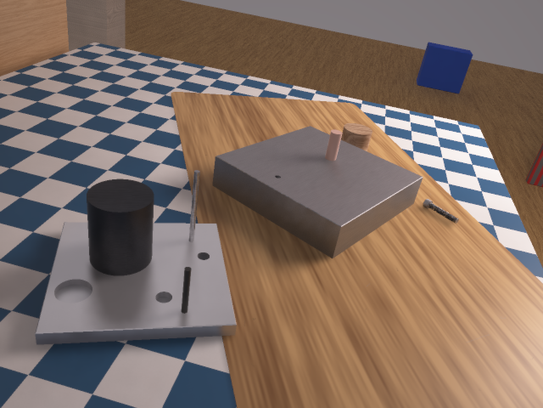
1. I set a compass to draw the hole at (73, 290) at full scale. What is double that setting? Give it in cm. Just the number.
2.4
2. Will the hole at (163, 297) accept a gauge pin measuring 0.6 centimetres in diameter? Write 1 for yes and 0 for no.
1
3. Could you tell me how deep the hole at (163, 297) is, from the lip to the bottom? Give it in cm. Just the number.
0.5
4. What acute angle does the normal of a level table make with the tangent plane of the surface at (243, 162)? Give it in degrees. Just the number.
90
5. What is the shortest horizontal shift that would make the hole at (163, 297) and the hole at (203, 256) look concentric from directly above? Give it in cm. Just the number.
5.4
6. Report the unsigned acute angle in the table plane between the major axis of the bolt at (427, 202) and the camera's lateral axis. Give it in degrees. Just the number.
52
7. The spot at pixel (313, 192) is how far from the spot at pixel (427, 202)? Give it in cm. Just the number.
14.6
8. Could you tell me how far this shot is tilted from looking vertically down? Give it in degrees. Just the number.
60
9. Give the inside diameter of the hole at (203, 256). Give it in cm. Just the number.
1.0
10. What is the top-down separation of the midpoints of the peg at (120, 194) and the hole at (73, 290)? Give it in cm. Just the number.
4.6
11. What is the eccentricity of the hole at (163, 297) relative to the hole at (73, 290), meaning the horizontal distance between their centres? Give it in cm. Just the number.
5.9
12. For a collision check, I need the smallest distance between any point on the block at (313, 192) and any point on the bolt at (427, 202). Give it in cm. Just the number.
0.9
